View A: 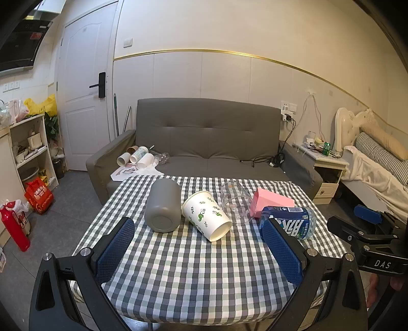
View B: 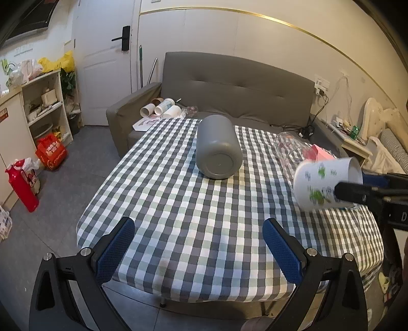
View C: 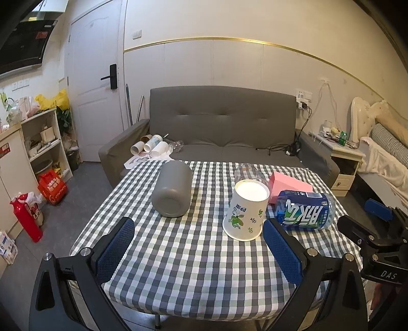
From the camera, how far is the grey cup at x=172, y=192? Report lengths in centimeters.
The range from the camera to the grey cup at x=172, y=192 is 25.1 centimetres.
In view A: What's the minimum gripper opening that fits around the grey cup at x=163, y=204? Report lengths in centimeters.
The grey cup at x=163, y=204 has a width of 6.5 centimetres.
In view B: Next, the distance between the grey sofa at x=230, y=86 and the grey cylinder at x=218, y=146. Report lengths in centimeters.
Between the grey sofa at x=230, y=86 and the grey cylinder at x=218, y=146, the distance is 96.6 centimetres.
